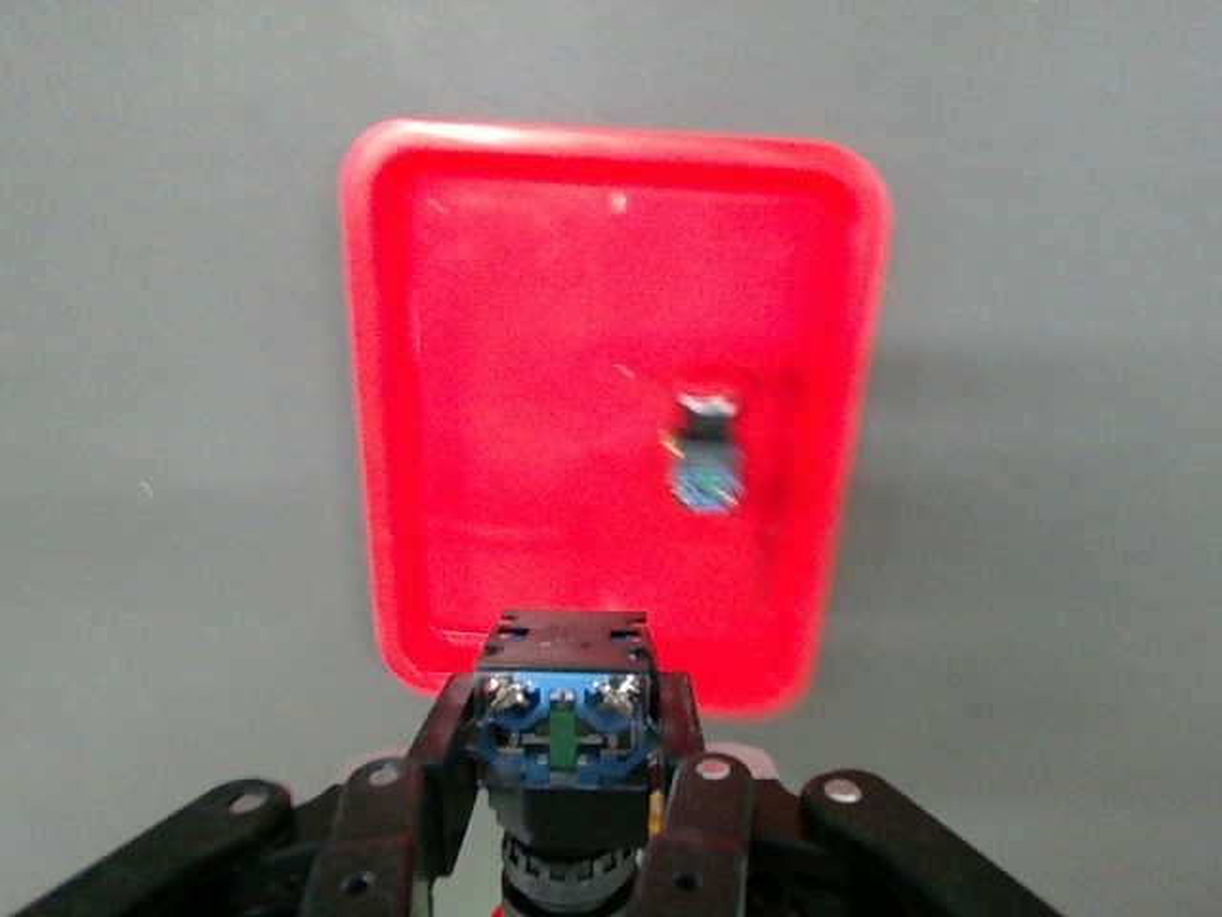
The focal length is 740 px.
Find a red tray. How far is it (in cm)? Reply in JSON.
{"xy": [554, 281], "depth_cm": 39.9}
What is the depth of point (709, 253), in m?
0.39
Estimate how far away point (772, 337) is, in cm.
40.6
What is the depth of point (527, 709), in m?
0.13
